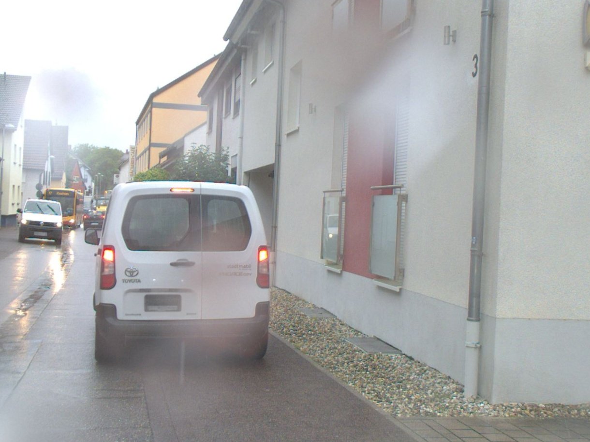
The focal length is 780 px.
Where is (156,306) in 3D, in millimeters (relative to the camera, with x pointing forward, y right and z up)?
(7517, -1333, -786)

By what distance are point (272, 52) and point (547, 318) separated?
1382 centimetres

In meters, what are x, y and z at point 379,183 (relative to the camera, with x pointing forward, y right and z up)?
(10.06, 1.09, 0.46)

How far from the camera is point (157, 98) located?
5612 centimetres

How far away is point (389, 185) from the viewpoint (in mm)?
9530

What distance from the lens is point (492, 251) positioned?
271 inches

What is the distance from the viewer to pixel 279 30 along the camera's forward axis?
58.5 ft

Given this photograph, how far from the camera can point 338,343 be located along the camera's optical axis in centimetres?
954

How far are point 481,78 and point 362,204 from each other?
385cm

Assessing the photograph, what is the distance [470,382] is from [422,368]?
864mm

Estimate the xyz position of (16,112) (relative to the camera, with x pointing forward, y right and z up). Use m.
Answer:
(54.87, -19.79, 7.35)

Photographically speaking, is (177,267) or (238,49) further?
(238,49)

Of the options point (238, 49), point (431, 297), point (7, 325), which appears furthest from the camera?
point (238, 49)

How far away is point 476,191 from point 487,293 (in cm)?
96

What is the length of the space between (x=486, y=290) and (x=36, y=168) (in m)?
75.2

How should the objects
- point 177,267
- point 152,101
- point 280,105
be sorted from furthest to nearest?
point 152,101, point 280,105, point 177,267

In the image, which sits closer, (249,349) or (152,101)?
(249,349)

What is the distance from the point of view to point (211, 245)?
7677 mm

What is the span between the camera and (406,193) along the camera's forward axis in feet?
31.3

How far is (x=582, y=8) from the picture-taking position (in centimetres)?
679

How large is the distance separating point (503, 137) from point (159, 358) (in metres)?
3.75

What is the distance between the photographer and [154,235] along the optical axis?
24.7ft

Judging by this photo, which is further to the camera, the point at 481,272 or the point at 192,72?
the point at 192,72
